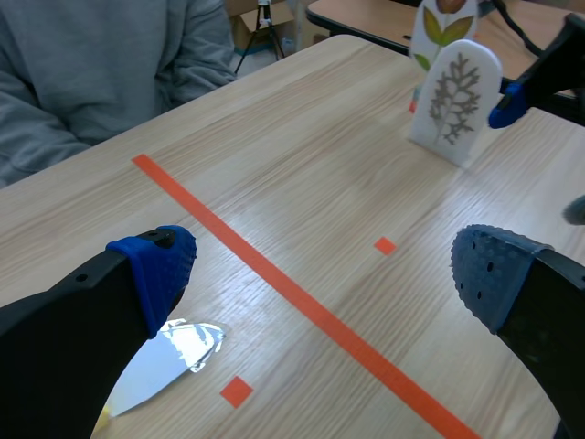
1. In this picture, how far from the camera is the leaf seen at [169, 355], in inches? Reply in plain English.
The distance between the lens and the leaf seen at [169, 355] is 12.6 in.
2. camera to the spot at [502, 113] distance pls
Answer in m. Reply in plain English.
From the lens, the spot at [502, 113] is about 0.284 m away.
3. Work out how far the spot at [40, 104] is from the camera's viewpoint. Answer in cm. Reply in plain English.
The camera sees the spot at [40, 104] at a depth of 55.5 cm.
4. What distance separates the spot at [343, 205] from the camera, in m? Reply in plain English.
The estimated depth of the spot at [343, 205] from the camera is 0.443 m.
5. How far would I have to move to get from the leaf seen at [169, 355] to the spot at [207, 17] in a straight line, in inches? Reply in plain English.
A string stretched from the leaf seen at [169, 355] to the spot at [207, 17] would measure 22.6 in.
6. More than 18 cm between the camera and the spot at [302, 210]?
Yes.
